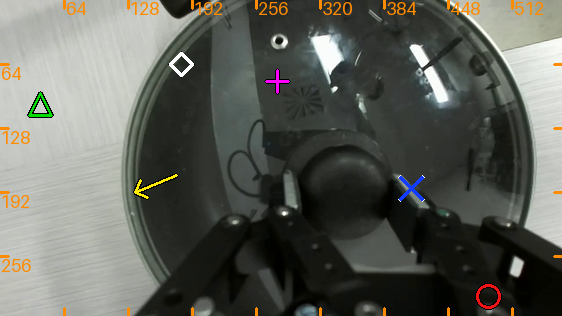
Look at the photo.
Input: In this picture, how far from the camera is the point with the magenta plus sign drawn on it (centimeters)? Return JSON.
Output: {"result_cm": 21.1}
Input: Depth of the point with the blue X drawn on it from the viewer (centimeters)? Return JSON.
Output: {"result_cm": 15.0}
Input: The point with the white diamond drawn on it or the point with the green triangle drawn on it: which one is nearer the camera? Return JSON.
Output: {"result": "point with the white diamond drawn on it"}
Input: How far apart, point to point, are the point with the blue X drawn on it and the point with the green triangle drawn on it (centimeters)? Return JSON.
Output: {"result_cm": 35.0}
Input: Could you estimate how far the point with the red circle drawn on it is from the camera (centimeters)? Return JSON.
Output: {"result_cm": 7.8}
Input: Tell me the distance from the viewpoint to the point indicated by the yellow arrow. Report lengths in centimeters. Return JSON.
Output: {"result_cm": 21.8}
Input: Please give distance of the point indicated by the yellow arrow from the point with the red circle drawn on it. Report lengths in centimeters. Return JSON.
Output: {"result_cm": 20.6}
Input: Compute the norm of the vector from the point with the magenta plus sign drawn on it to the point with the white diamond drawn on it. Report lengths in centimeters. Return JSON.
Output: {"result_cm": 6.4}
